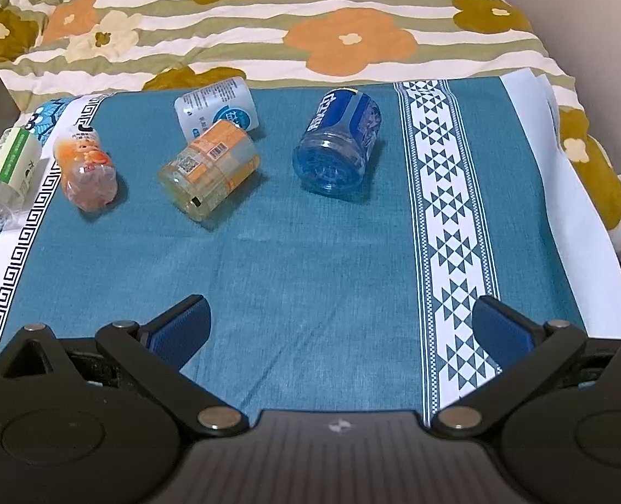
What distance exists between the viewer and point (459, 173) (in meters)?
0.375

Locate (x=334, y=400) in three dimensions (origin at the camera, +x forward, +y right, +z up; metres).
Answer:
(0.281, 0.016, -0.108)

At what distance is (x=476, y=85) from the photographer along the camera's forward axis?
447mm

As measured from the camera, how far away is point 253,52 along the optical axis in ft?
2.599

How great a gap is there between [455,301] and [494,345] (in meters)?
0.207

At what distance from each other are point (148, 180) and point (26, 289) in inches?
6.84

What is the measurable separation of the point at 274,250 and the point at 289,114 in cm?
17.0

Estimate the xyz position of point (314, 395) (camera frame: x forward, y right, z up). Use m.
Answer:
(0.284, 0.001, -0.105)

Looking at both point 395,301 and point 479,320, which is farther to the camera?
point 395,301

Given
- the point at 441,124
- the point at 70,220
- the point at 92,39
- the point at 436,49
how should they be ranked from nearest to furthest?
1. the point at 70,220
2. the point at 441,124
3. the point at 436,49
4. the point at 92,39

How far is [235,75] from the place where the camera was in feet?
2.507

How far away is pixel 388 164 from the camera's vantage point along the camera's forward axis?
0.386 metres

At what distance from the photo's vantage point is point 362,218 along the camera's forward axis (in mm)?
357

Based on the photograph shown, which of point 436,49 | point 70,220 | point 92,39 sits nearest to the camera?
point 70,220

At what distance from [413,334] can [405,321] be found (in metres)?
0.013

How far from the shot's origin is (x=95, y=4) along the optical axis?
3.201 ft

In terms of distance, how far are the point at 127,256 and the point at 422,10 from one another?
0.892 metres

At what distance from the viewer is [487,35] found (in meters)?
0.761

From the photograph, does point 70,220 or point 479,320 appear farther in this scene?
point 70,220

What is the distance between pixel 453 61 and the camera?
72.8cm

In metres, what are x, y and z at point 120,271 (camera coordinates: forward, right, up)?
(0.343, -0.172, -0.021)

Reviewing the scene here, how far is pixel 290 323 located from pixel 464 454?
266mm

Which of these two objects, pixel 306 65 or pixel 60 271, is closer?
pixel 60 271
